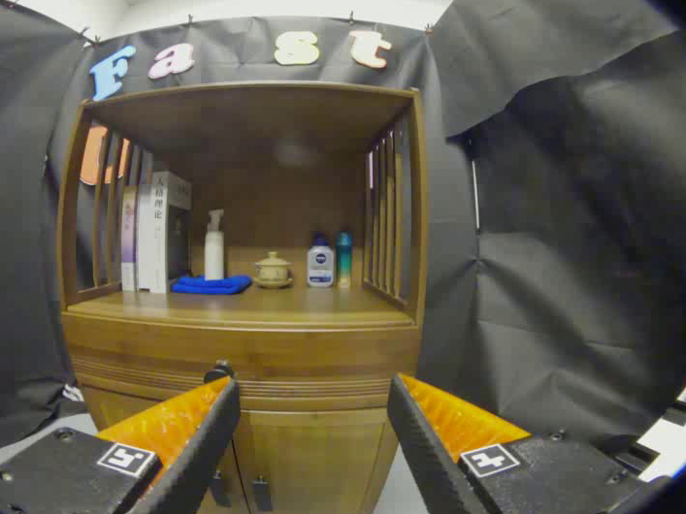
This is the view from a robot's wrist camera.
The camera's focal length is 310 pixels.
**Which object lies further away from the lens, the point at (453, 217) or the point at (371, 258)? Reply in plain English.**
The point at (453, 217) is the more distant one.

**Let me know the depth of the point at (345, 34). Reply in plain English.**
The depth is 1.054 m.

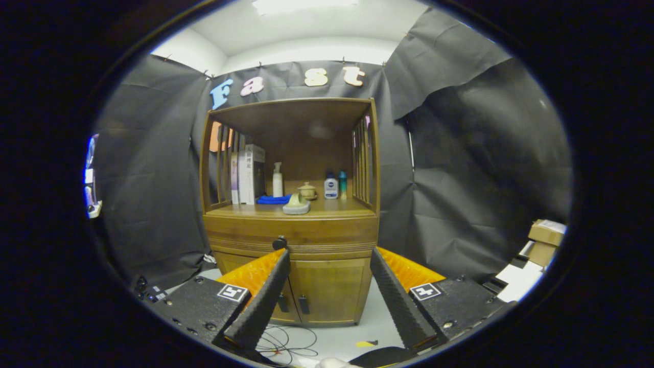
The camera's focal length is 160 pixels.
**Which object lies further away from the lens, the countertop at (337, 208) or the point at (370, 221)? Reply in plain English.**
The countertop at (337, 208) is the more distant one.

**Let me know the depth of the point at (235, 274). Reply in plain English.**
The depth is 0.084 m.

